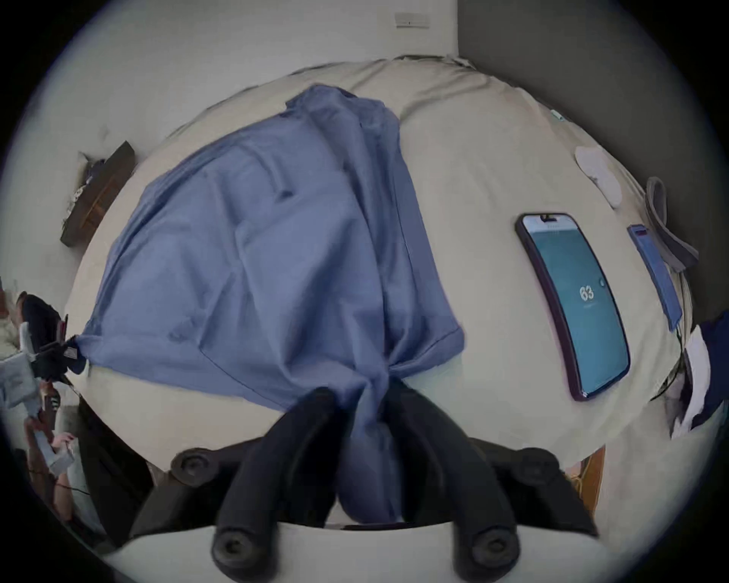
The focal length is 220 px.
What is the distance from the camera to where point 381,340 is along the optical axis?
0.400 feet

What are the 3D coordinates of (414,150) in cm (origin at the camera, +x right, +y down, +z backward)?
(5.7, -16.2, -21.0)

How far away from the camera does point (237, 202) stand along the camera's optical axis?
0.191m

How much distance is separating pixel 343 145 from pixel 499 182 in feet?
0.554

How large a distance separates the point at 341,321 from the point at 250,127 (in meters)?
0.403

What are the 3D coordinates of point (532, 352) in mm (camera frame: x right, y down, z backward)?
(115, 41, -115)

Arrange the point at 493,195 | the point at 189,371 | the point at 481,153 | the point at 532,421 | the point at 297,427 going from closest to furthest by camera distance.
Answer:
the point at 297,427 → the point at 532,421 → the point at 189,371 → the point at 493,195 → the point at 481,153

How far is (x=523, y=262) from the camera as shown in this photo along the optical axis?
142mm

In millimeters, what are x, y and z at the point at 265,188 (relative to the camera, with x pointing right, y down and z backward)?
(-102, -106, -191)

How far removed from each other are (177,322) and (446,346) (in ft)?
0.716

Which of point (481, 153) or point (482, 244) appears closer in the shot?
point (482, 244)

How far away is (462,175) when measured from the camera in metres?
0.186

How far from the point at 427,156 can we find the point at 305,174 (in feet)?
0.438

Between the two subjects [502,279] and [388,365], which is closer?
[388,365]

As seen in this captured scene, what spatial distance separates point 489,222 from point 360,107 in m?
0.235

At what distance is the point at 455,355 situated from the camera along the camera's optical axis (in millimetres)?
123

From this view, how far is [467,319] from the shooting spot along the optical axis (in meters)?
0.132

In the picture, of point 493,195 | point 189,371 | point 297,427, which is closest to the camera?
point 297,427

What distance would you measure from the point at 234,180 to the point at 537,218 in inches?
12.85

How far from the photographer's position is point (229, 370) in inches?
5.11

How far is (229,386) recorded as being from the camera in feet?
0.416

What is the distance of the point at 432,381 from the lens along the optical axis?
0.118 m

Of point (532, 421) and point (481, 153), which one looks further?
point (481, 153)
